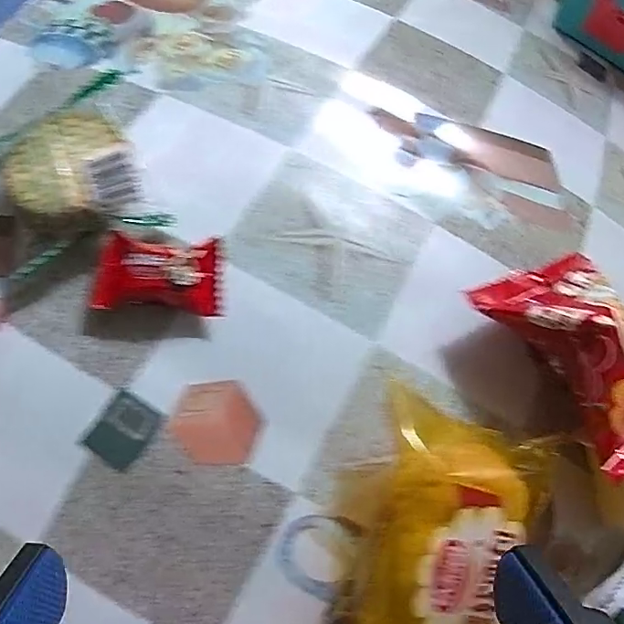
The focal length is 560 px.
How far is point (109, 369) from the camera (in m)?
0.189
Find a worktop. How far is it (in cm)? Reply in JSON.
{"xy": [115, 527], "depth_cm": 17.6}
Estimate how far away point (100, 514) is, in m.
0.176
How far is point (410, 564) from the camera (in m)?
0.143
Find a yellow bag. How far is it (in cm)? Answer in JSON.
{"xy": [439, 591], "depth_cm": 14.1}
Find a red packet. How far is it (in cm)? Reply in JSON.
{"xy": [590, 354], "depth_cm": 16.0}
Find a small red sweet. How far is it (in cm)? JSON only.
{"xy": [156, 273], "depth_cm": 18.4}
